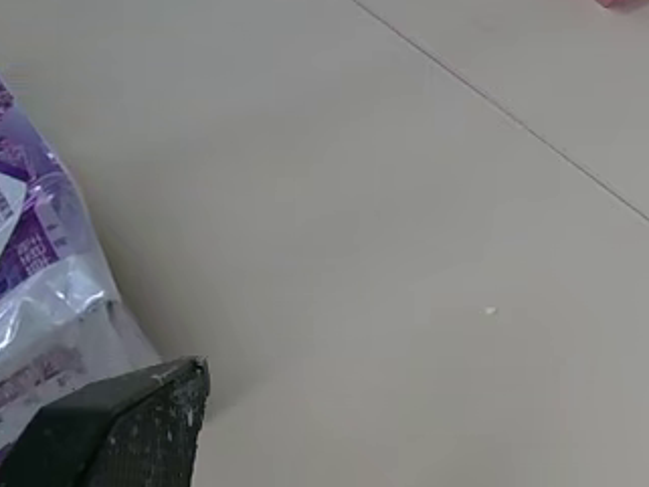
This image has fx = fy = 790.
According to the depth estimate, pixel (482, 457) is 15.9 cm from the camera.
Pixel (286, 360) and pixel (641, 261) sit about 9.8 cm from each other.
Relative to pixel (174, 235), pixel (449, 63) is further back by 5.8 cm.
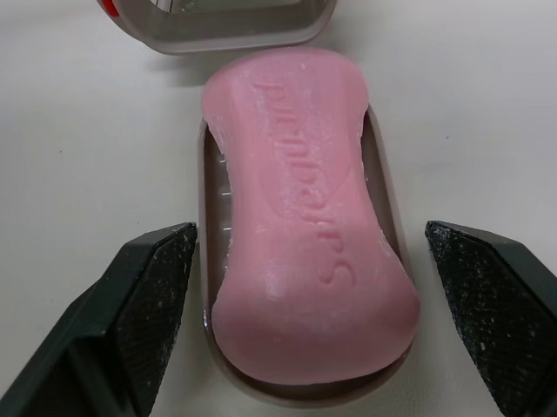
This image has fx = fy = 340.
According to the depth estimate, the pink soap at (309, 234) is 7.8 cm from the camera.
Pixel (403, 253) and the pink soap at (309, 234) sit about 3.8 cm from each other.
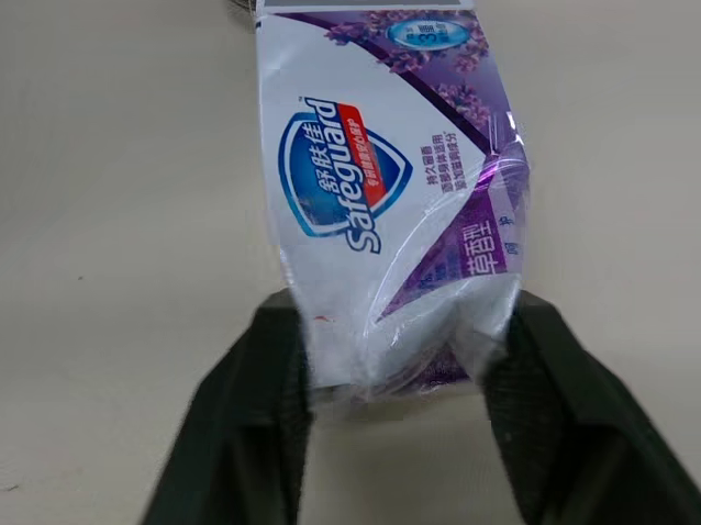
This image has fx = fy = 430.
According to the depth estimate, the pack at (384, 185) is 9.1 cm from the camera.
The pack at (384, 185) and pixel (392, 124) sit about 1.8 cm from each other.
